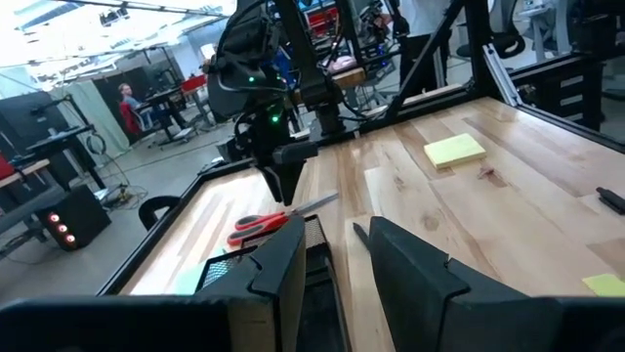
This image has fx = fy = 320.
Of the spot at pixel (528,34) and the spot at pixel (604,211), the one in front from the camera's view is the spot at pixel (604,211).
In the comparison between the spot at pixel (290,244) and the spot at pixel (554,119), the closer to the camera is the spot at pixel (290,244).
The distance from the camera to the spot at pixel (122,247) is 275 centimetres.
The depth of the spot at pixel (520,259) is 31 centimetres.
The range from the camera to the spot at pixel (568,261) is 29 centimetres.
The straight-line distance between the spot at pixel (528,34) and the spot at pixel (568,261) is 275 centimetres.
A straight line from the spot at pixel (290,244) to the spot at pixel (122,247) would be 321 centimetres long.
